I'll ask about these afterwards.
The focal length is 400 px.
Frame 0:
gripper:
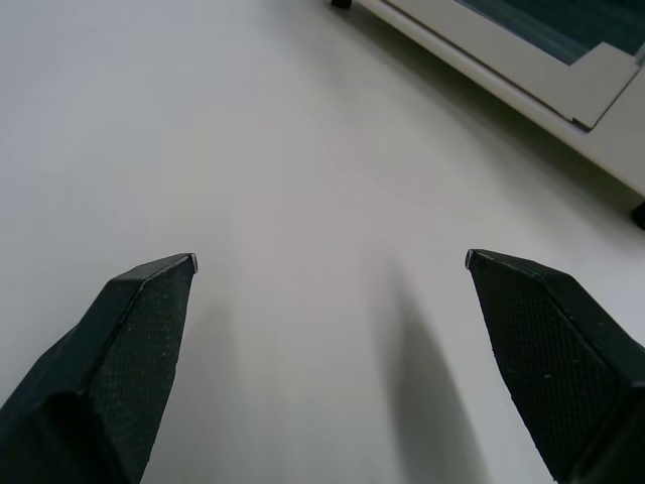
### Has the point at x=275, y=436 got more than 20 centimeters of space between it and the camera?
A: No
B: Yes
A

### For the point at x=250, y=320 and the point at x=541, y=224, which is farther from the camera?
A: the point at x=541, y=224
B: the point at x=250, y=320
A

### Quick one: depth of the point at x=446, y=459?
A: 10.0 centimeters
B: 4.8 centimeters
A

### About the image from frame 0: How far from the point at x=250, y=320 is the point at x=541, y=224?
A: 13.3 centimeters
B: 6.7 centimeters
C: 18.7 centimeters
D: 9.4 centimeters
A

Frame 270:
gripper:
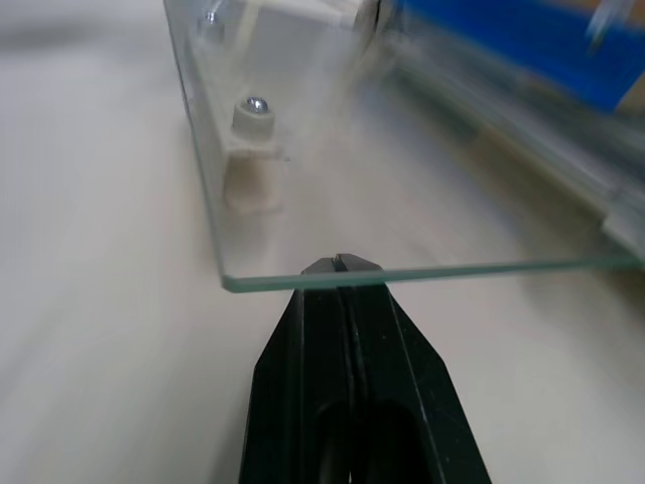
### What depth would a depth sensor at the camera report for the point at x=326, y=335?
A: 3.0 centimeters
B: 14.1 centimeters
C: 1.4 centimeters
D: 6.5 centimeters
D

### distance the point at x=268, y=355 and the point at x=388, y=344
2.0 centimeters

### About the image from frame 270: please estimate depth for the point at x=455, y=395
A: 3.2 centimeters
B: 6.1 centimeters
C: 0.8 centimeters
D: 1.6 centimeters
B

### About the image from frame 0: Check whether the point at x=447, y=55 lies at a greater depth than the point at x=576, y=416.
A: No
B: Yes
B

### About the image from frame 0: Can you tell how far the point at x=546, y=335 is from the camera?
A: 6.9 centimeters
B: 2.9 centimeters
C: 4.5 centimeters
A

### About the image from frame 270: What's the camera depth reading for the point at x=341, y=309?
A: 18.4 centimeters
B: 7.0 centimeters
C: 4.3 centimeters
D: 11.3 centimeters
B

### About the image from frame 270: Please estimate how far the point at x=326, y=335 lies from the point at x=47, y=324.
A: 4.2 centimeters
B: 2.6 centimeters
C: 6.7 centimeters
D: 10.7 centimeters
D

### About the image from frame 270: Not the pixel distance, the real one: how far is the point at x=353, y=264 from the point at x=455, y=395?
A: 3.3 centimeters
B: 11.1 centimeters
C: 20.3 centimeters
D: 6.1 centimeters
A

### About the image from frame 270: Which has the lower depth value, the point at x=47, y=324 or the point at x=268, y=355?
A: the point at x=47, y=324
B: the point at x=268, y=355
B

